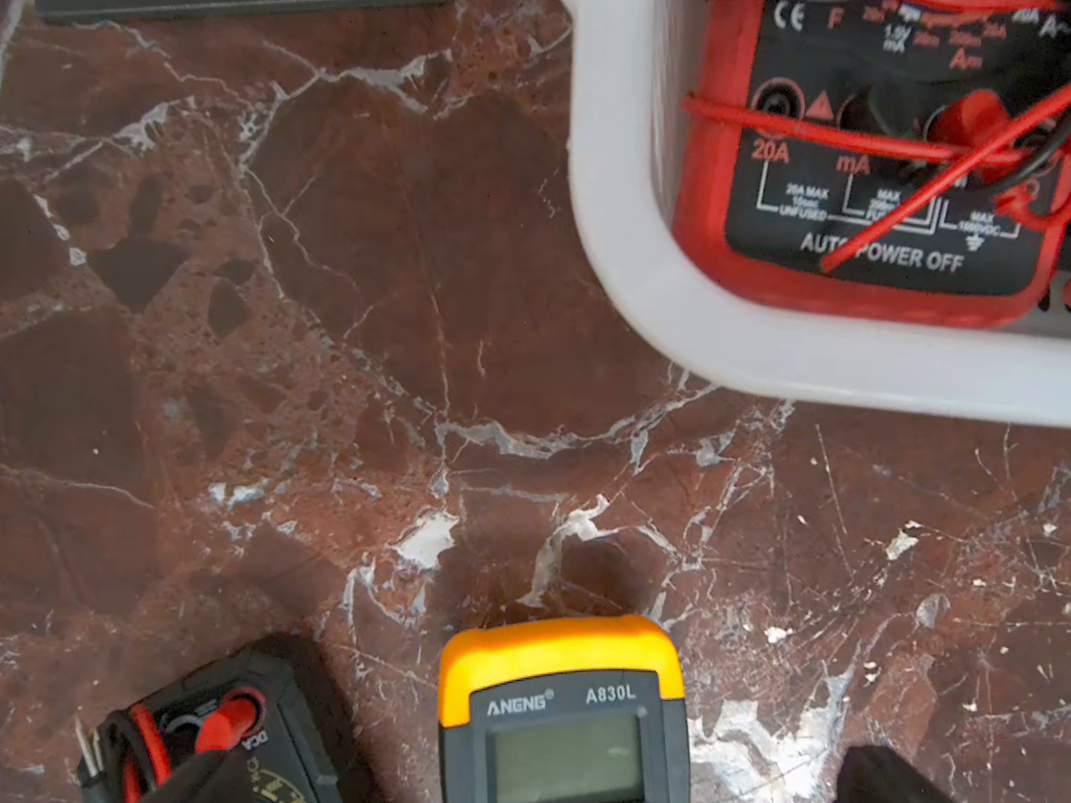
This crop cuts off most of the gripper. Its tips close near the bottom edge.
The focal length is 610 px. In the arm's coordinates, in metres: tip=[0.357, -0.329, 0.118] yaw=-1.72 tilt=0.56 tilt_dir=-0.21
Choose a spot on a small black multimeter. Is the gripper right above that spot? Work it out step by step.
Small black multimeter: at (561, 695)
Going straight down, the gripper lands at: (532, 657)
Offset right in the picture ~ 0.008 m
Offset up in the picture ~ -0.010 m
Picture right, in the arm's axes = (cos(yaw), sin(yaw)) = (cos(-1.72), sin(-1.72)) = (-0.149, -0.989)
Picture up, in the arm's axes = (-sin(yaw), cos(yaw)) = (0.989, -0.149)
Move = offset right * picture right + offset up * picture up = 0.008 * (-0.149, -0.989) + (-0.010) * (0.989, -0.149) = (-0.011, -0.006) m
Target = tip + move = (0.357, -0.329) + (-0.011, -0.006) = (0.346, -0.335) m
Distance to move = sqrt((-0.011)**2 + (-0.006)**2) = 0.013 m
Lined up (within 0.02 m)? 0.013 < 0.02, so yes
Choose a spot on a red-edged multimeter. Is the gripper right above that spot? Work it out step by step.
Red-edged multimeter: at (865, 65)
Going straight down, the gripper lands at: (532, 657)
Offset right in the picture ~ 0.070 m
Offset up in the picture ~ 0.126 m
Picture right, in the arm's axes = (cos(yaw), sin(yaw)) = (cos(-1.72), sin(-1.72)) = (-0.149, -0.989)
Picture up, in the arm's axes = (-sin(yaw), cos(yaw)) = (0.989, -0.149)
Move = offset right * picture right + offset up * picture up = 0.070 * (-0.149, -0.989) + 0.126 * (0.989, -0.149) = (0.114, -0.088) m
Target = tip + move = (0.357, -0.329) + (0.114, -0.088) = (0.471, -0.417) m
Distance to move = sqrt(0.114**2 + (-0.088)**2) = 0.144 m
Lined up (within 0.02 m)? 0.144 >= 0.02, so no
